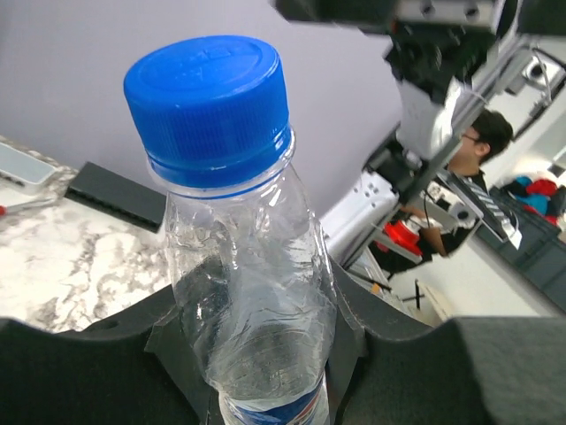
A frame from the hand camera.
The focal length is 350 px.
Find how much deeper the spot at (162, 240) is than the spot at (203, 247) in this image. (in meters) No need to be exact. around 0.54 metres
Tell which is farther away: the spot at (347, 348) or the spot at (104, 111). the spot at (104, 111)
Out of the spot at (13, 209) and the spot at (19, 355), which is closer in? the spot at (19, 355)
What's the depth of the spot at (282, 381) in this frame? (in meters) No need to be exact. around 0.09 metres
